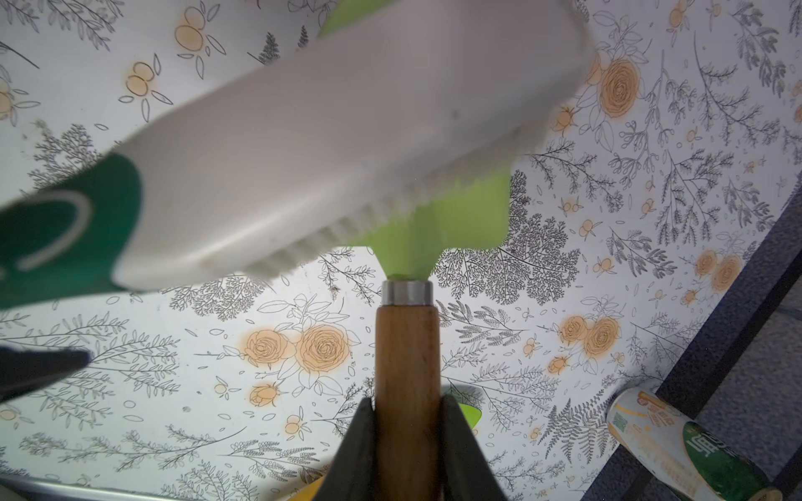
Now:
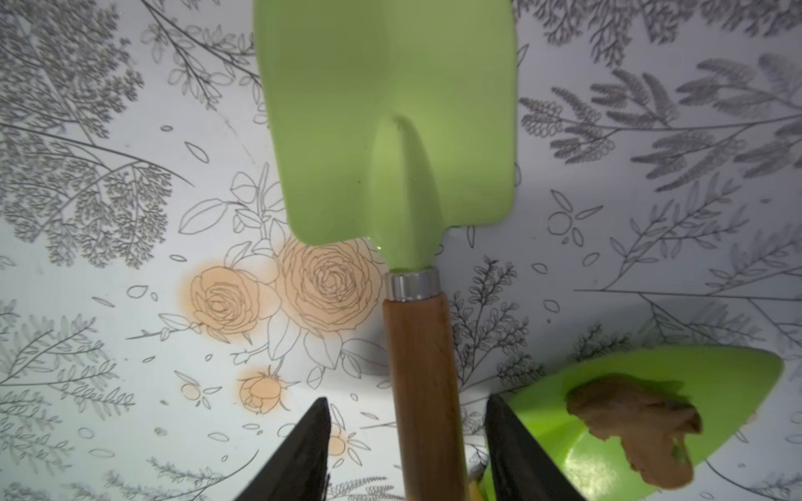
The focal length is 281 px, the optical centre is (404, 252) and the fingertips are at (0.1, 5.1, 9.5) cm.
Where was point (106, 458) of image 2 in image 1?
[135, 422]
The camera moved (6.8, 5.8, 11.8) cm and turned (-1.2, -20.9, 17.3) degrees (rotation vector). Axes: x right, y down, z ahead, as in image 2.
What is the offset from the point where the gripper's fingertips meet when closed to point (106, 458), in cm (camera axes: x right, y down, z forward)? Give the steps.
Same point in image 1: (135, 422)
Lens distortion: small
With the camera's turn undone = (135, 422) rotated by (1.2, 20.9, -17.3) degrees = (331, 427)
Disparity in x = 331 − 106 = 225 px
Pixels from centre = 331 − 404 = -73 px
Depth = (focal length × move right − pixels from centre × move ahead) / disparity = (281 × 6.8 − (-73) × 11.8) / 225 = (1910.8 − (-861.4)) / 225 = 2772.2 / 225 = 12.3 cm
Right of the camera ≈ -13.1 cm
Down from the camera ≈ 8.4 cm
Offset = (right, down, depth) − fingertips = (-13.1, 8.4, 12.3) − (0.1, 5.1, 9.5) = (-13.2, 3.3, 2.8) cm
Between the fingers? no
